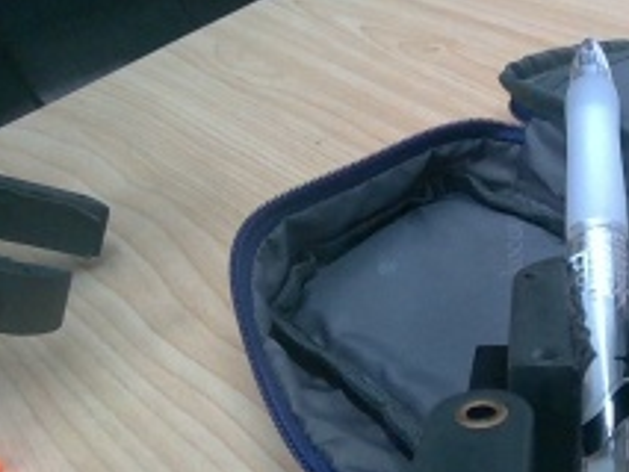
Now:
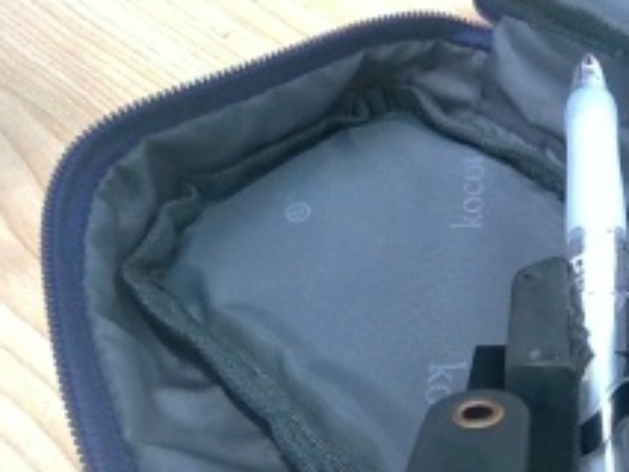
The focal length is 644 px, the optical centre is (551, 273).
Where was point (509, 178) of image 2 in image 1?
[541, 236]
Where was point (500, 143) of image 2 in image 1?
[534, 211]
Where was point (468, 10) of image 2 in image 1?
[506, 115]
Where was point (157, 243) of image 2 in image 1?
[290, 293]
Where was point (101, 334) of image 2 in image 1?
[270, 348]
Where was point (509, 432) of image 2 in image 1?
on the gripper
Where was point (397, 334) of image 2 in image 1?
[464, 351]
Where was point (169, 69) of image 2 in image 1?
[277, 170]
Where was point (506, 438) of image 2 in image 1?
on the gripper
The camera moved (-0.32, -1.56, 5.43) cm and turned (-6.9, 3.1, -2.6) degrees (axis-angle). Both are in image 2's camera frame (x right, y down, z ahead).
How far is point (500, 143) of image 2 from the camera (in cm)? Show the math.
In image 1: (534, 211)
Lens distortion: small
With the camera's turn undone = (534, 211) rotated by (6.9, -3.1, 2.6) degrees = (503, 130)
Parallax in y = 130 - 143 = -13 px
Pixels from centre = 130 - 273 = -143 px
Depth = (focal length * move down - pixels from centre * move ahead) / parallax = (644 * (-1.56) - (-143) * 5.43) / (-13) = (-1004.64 - (-776.49)) / (-13) = -228.15 / (-13) = 17.6 cm
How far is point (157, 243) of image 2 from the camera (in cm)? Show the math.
In image 1: (290, 293)
Lens distortion: small
With the camera's turn undone = (290, 293) rotated by (6.9, -3.1, 2.6) degrees = (248, 202)
Parallax in x = 248 - 157 = 91 px
Pixels from centre = 248 - 551 = -303 px
Depth = (focal length * move right - pixels from centre * move ahead) / parallax = (644 * (-0.32) - (-303) * 5.43) / 91 = (-206.08 - (-1645.29)) / 91 = 1439.21 / 91 = 15.8 cm
